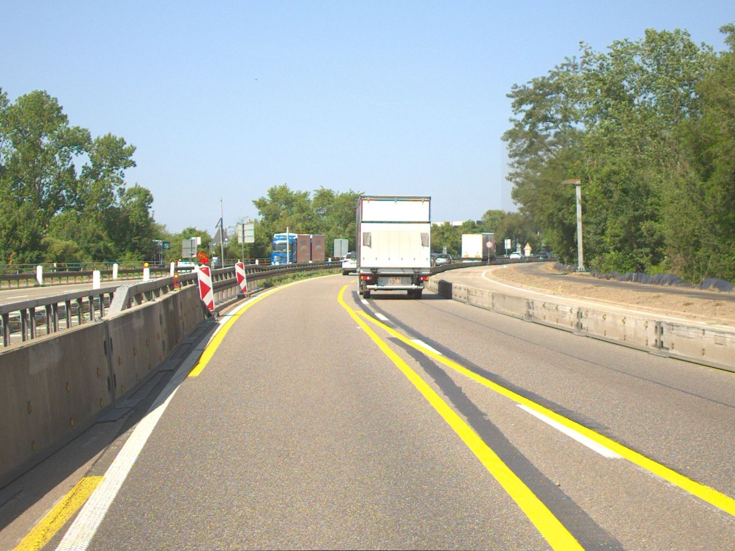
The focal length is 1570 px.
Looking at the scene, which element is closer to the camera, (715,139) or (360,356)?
(360,356)

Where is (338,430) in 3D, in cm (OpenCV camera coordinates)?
(-25, 134, 1365)

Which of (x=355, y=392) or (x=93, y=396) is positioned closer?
(x=93, y=396)

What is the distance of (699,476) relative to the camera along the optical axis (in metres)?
11.0

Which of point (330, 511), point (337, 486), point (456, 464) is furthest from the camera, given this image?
point (456, 464)

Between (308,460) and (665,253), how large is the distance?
7009 cm

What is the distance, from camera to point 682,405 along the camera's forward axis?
634 inches

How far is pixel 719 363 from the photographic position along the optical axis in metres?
20.9

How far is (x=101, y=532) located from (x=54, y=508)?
37.6 inches

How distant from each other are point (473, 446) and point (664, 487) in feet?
7.97

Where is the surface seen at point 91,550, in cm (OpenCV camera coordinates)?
(-142, 141, 808)

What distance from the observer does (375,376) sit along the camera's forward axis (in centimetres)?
1973

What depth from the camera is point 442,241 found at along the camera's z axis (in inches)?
1989

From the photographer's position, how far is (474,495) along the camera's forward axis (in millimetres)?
9999

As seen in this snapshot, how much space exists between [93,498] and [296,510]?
1349mm

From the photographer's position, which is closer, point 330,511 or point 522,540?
point 522,540

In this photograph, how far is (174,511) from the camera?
942 cm

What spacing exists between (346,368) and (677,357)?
17.2 feet

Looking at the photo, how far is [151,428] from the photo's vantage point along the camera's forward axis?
45.0 ft

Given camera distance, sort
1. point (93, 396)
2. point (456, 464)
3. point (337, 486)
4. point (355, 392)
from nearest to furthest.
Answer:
point (337, 486), point (456, 464), point (93, 396), point (355, 392)

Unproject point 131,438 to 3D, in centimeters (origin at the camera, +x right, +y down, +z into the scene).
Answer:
(-196, 135, 1308)

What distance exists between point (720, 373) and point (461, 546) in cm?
1293

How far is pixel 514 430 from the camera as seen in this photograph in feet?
44.8
